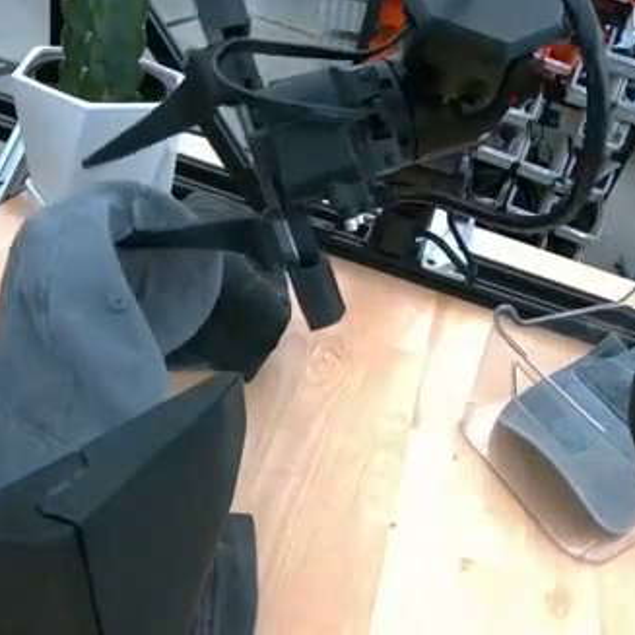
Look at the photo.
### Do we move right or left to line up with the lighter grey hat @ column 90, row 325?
left

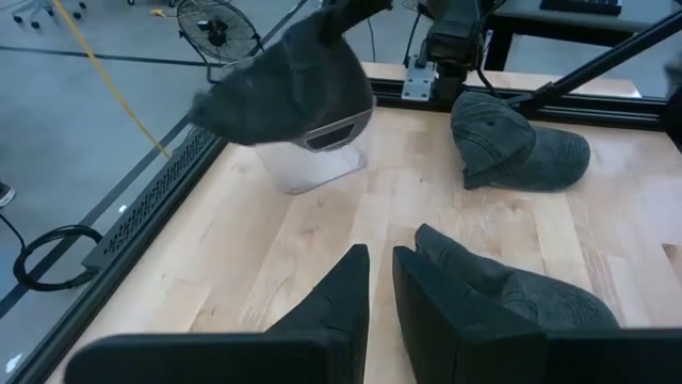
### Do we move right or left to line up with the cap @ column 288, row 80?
left

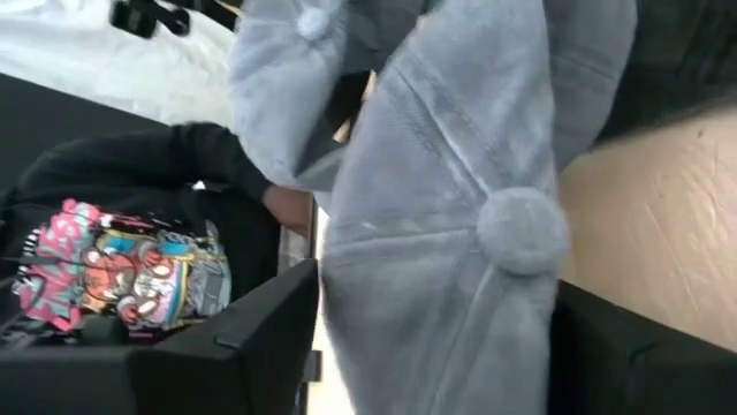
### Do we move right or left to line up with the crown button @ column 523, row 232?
right

